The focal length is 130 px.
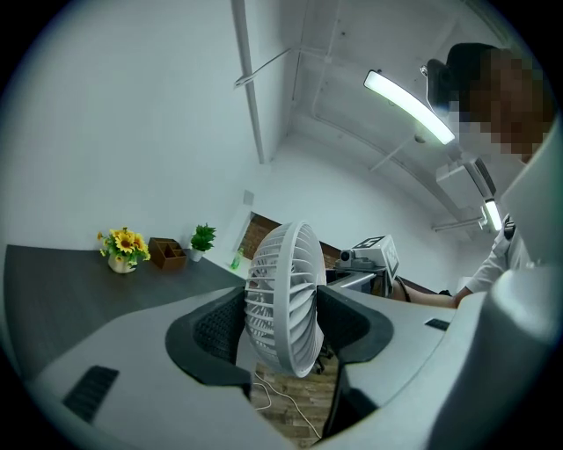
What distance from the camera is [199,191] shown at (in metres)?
0.892

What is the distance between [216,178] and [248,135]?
0.567m

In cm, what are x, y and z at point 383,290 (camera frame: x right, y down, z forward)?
(15.9, 10.0, 16.2)

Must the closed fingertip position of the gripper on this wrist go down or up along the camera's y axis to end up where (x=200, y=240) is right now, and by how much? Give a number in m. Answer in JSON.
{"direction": "down", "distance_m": 0.054}

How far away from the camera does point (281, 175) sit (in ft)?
6.601

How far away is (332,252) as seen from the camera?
207.1cm

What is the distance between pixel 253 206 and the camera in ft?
6.325

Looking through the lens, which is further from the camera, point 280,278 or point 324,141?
point 324,141

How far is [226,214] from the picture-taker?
1.522 metres

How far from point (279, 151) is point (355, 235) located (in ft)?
6.139

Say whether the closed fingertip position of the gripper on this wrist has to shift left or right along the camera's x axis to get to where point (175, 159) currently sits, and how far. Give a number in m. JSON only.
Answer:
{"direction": "left", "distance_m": 0.576}

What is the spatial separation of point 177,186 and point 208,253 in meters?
0.728

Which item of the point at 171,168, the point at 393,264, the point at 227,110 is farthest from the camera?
the point at 227,110

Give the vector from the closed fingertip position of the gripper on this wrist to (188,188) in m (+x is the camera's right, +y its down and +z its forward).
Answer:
(-0.619, -0.303, 0.666)

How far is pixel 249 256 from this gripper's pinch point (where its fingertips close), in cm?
203.4

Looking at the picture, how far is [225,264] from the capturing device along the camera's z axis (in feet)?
3.878

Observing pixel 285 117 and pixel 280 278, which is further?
pixel 285 117

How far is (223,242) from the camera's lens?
1719 mm

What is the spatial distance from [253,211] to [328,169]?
142.3cm

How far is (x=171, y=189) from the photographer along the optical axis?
635 millimetres

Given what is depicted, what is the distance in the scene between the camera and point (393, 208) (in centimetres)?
204.9

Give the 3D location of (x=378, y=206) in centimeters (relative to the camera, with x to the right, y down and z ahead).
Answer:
(176.1, -34.6, 203.5)

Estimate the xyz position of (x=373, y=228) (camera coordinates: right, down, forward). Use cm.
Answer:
(157.9, 5.8, 197.0)

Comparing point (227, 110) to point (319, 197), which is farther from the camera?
point (319, 197)

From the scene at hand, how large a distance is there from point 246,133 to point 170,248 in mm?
1180

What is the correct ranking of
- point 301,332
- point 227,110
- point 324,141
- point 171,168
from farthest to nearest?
point 324,141
point 227,110
point 171,168
point 301,332

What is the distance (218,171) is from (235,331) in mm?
1185
